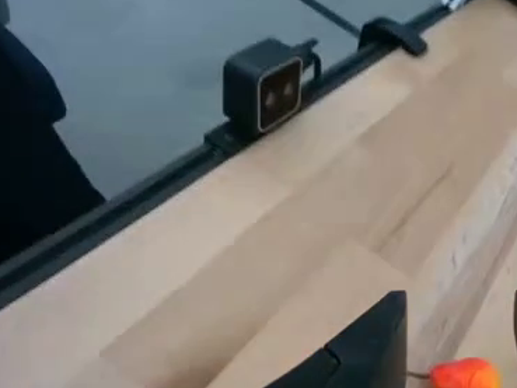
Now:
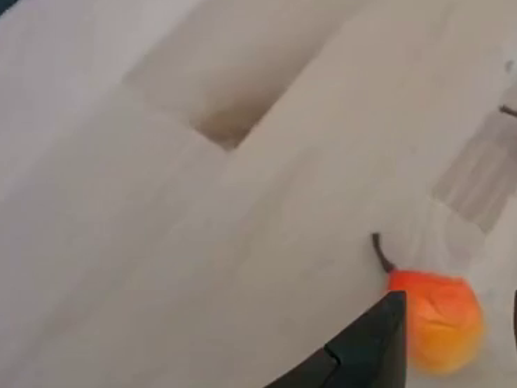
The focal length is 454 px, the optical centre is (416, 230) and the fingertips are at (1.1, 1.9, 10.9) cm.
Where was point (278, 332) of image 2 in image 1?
out of view
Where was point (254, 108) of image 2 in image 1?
[205, 373]
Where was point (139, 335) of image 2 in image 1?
out of view
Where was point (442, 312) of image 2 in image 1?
out of view
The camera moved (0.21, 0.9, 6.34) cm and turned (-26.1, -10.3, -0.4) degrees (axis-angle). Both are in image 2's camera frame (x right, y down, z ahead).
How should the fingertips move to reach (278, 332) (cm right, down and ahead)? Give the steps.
In image 1: out of view, so can't triangulate
Depth by eye ~ 15.0 cm
Right of the camera = (x - centre x) * depth / focal length = (278 - 416) * 15.0 / 454 = -4.6 cm
Down from the camera = (y - centre y) * depth / focal length = (332 - 230) * 15.0 / 454 = 3.4 cm
From the fingertips = (right, down, depth) - fingertips = (-4.6, 3.4, 15.0) - (1.1, 1.9, 10.9) = (-5.7, 1.5, 4.1) cm
Would closing now pinch that exact spot? no
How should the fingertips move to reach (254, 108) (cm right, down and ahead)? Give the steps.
In image 1: (205, 373)
Lens distortion: small
Without the rotation = (205, 373) rotated by (26.1, 10.3, 0.4) degrees = (303, 157)
Disparity in x = 303 - 254 = 49 px
Pixels from centre = 303 - 416 = -113 px
Depth = (focal length * move right - pixels from centre * move ahead) / disparity = (454 * 0.21 - (-113) * 6.34) / 49 = (95.34 - (-716.42)) / 49 = 811.76 / 49 = 16.6 cm
Right of the camera = (x - centre x) * depth / focal length = (254 - 416) * 16.6 / 454 = -5.9 cm
Down from the camera = (y - centre y) * depth / focal length = (108 - 230) * 16.6 / 454 = -4.5 cm
From the fingertips = (right, down, depth) - fingertips = (-5.9, -4.5, 16.6) - (1.1, 1.9, 10.9) = (-7.0, -6.4, 5.7) cm
Would closing now pinch that exact spot? no
